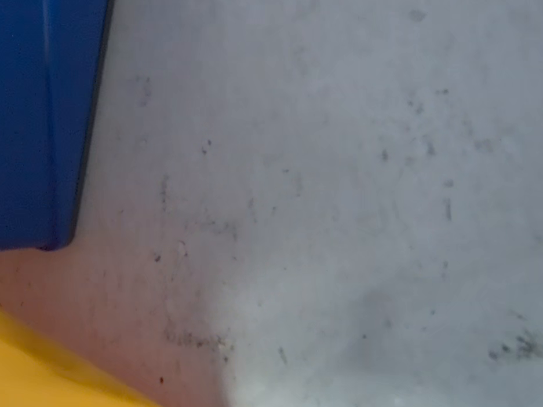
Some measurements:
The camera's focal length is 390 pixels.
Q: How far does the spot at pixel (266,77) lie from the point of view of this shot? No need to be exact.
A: about 11 cm
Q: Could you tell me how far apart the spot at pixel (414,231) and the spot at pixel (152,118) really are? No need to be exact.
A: about 8 cm
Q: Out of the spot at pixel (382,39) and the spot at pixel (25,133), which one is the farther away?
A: the spot at pixel (382,39)
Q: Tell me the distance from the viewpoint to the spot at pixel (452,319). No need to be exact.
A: about 12 cm
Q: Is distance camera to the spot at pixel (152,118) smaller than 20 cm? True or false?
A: true
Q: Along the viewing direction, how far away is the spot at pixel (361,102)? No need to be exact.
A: about 11 cm
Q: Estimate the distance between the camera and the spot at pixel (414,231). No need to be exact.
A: about 12 cm
